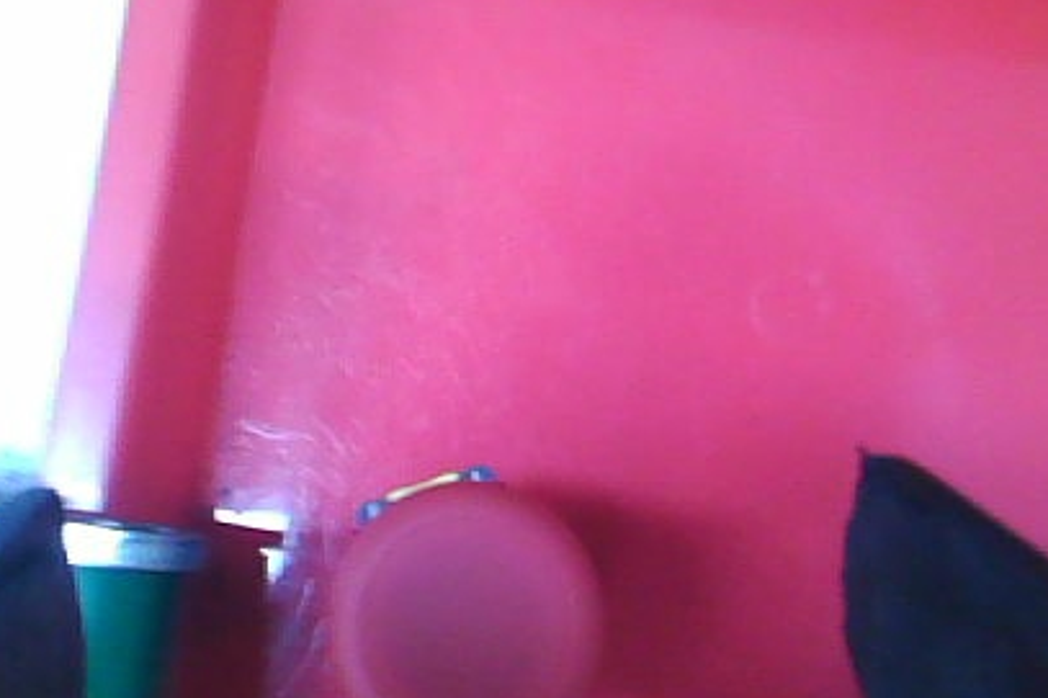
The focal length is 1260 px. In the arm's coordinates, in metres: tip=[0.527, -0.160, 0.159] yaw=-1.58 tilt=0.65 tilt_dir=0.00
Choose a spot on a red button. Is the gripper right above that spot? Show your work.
Red button: at (469, 627)
Spot straight below the gripper: (476, 584)
Error right in the image ≈ -0.001 m
Error up in the image ≈ -0.005 m
Image right, in the arm's axes = (cos(yaw), sin(yaw)) = (cos(-1.58), sin(-1.58)) = (-0.009, -1.000)
Image up, in the arm's axes = (-sin(yaw), cos(yaw)) = (1.000, -0.009)
Move = error right × image right + error up × image up = -0.001 × (-0.009, -1.000) + (-0.005) × (1.000, -0.009) = (-0.005, 0.001) m
Goal = tip + move = (0.527, -0.160) + (-0.005, 0.001) = (0.522, -0.159) m
Length of the move = √((-0.005)² + 0.001²) = 0.005 m
Lined up (within 0.02 m)? 0.005 < 0.02, so yes
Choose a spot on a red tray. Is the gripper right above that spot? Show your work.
Red tray: at (717, 150)
Spot straight below the gripper: (476, 584)
Error right in the image ≈ 0.053 m
Error up in the image ≈ 0.088 m
Image right, in the arm's axes = (cos(yaw), sin(yaw)) = (cos(-1.58), sin(-1.58)) = (-0.009, -1.000)
Image up, in the arm's axes = (-sin(yaw), cos(yaw)) = (1.000, -0.009)
Move = error right × image right + error up × image up = 0.053 × (-0.009, -1.000) + 0.088 × (1.000, -0.009) = (0.088, -0.054) m
Goal = tip + move = (0.527, -0.160) + (0.088, -0.054) = (0.615, -0.214) m
Length of the move = √(0.088² + (-0.054)²) = 0.103 m
Lined up (within 0.02 m)? 0.103 ≥ 0.02, so no
